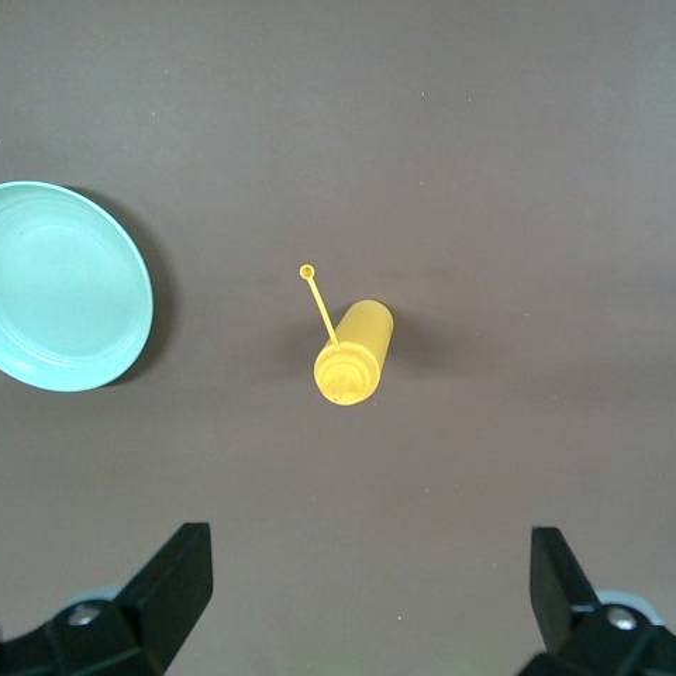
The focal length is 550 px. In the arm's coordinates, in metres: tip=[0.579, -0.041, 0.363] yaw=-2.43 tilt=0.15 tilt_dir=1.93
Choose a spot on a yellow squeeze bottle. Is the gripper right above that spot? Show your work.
Yellow squeeze bottle: pixel (349, 359)
Where the gripper would land: (416, 304)
Error right in the image ~ -0.041 m
Error up in the image ~ -0.009 m
Image right, in the arm's axes = (cos(yaw), sin(yaw)) = (cos(-2.43), sin(-2.43)) = (-0.757, -0.653)
Image up, in the arm's axes = (-sin(yaw), cos(yaw)) = (0.653, -0.757)
Move = error right * image right + error up * image up = -0.041 * (-0.757, -0.653) + (-0.009) * (0.653, -0.757) = (0.025, 0.034) m
New position = tip + move = (0.579, -0.041) + (0.025, 0.034) = (0.604, -0.007) m
Distance to move = sqrt(0.025**2 + 0.034**2) = 0.042 m
Lined up (within 0.02 m)? 0.042 >= 0.02, so no
